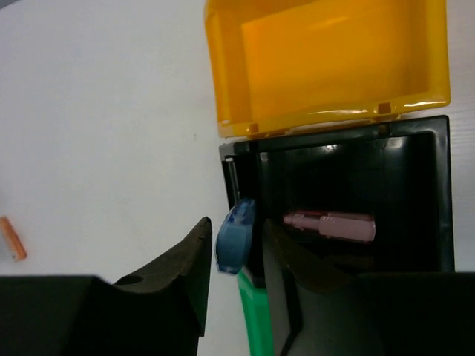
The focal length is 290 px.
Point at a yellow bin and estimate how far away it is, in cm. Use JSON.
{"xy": [295, 63], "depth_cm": 26.9}
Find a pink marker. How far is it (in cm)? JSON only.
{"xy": [357, 228], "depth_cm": 25.8}
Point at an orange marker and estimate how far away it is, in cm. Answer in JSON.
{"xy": [7, 230], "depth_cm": 50.2}
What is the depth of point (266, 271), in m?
0.115
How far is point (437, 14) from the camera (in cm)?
16.2
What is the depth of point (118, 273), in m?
0.420
